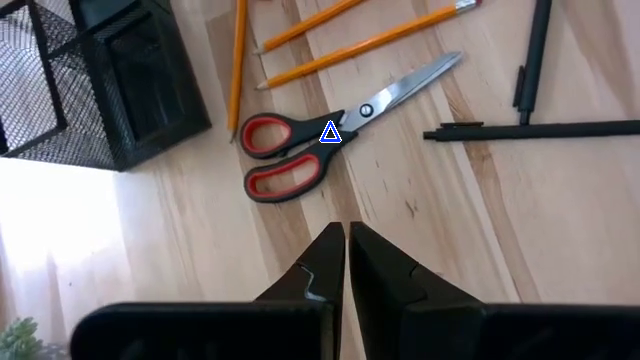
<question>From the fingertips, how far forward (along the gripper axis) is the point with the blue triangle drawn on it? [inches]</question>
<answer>6.2</answer>
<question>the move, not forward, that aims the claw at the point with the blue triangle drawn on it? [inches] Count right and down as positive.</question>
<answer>(-0.2, -0.2)</answer>
